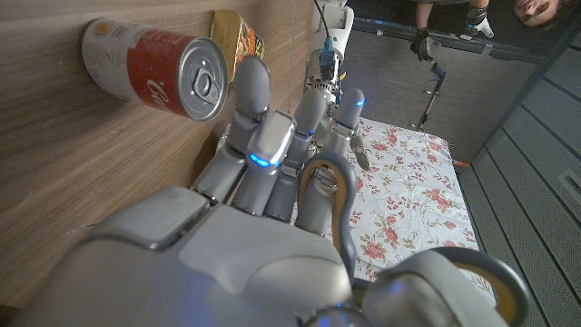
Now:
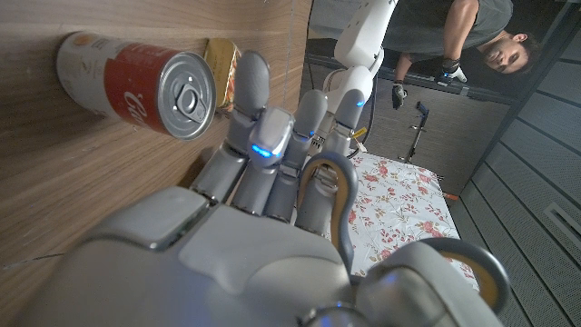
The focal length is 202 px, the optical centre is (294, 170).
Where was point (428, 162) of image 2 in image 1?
[441, 128]
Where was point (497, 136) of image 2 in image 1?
[519, 99]
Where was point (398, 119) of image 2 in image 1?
[412, 83]
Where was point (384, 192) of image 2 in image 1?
[392, 160]
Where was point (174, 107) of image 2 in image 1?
[192, 92]
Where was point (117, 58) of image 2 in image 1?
[137, 47]
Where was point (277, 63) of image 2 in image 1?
[283, 28]
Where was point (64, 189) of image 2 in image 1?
[102, 167]
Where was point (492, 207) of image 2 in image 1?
[503, 174]
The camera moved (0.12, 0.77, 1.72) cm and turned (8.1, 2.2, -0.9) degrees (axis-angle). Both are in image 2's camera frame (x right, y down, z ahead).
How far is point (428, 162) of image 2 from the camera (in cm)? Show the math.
In image 1: (441, 128)
Lens distortion: small
Without the rotation = (441, 128) rotated by (-8.1, -2.2, 0.9) degrees = (427, 160)
Disparity in y = 160 - 162 = -2 px, too small to triangulate
Depth: about 197.5 cm
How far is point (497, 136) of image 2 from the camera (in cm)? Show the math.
In image 1: (519, 99)
Lens distortion: small
Without the rotation = (519, 99) rotated by (-8.1, -2.2, 0.9) degrees = (496, 135)
Disparity in x = 496 - 497 = -1 px, too small to triangulate
Depth: about 173.1 cm
